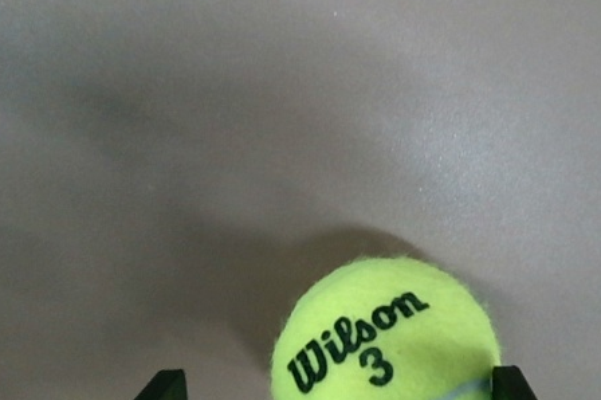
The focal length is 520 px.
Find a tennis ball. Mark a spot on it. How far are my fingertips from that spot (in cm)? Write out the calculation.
Where the fingertips would meet: at (340, 384), depth: about 16.4 cm
Tennis ball: at (388, 351), depth: about 13.4 cm
Forward = object depth - fingertip depth = 13.4 - 16.4 = -3.0 cm
Right of the fingertips: about 1.4 cm
Down from the fingertips: about -2.0 cm
Distance = sqrt(forward^2 + right^2 + down^2) = sqrt((-3.0)^2 + 1.4^2 + (-2.0)^2) = 3.9 cm
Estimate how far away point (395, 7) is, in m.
0.173
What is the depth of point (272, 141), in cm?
17.6
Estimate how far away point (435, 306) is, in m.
0.142
